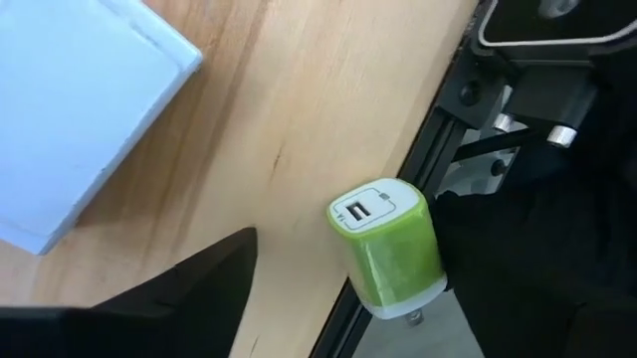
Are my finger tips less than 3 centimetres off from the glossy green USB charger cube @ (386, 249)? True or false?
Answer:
True
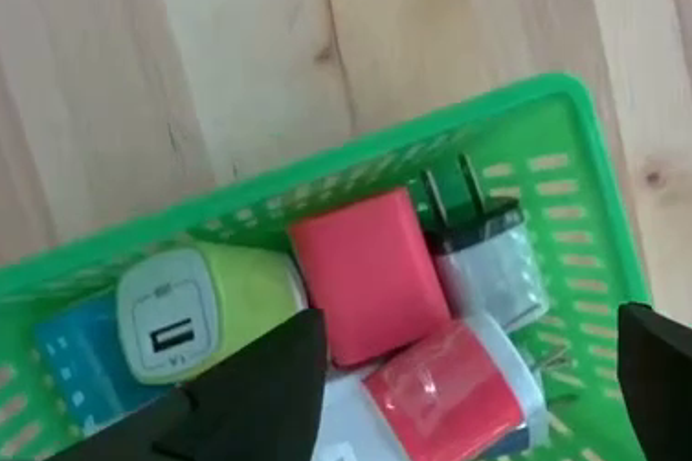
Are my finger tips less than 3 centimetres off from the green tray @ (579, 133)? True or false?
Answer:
False
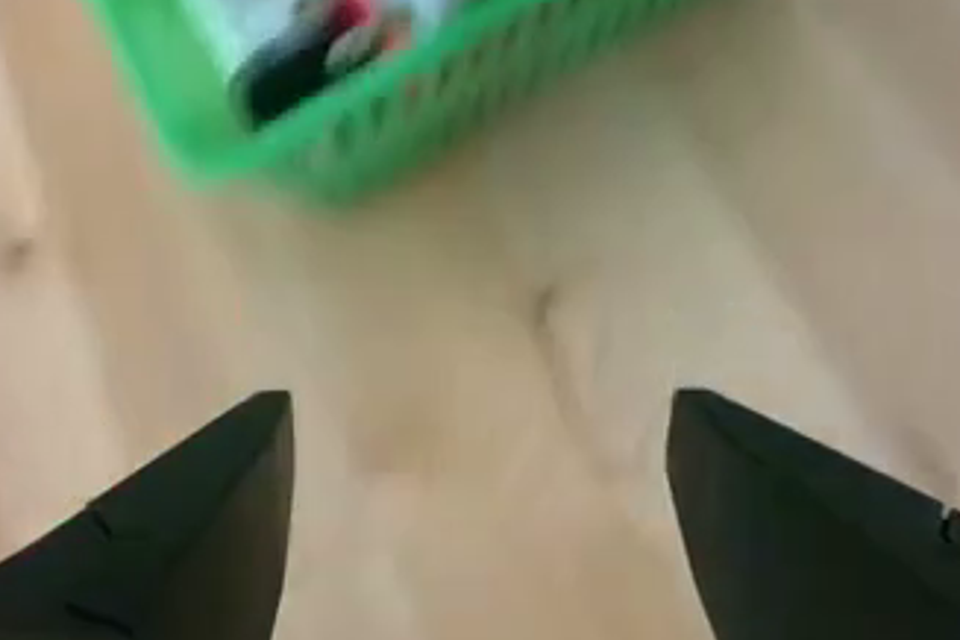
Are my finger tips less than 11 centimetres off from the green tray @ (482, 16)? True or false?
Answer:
True
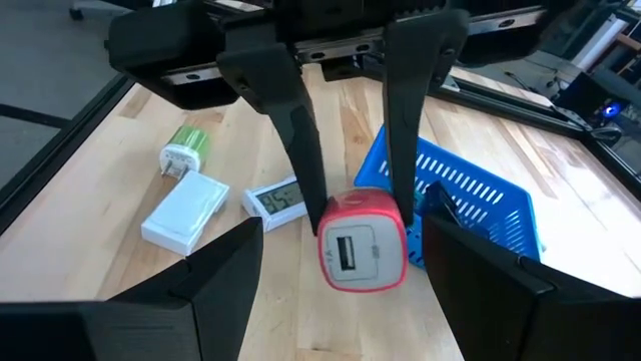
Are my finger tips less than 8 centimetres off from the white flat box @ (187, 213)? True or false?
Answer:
False
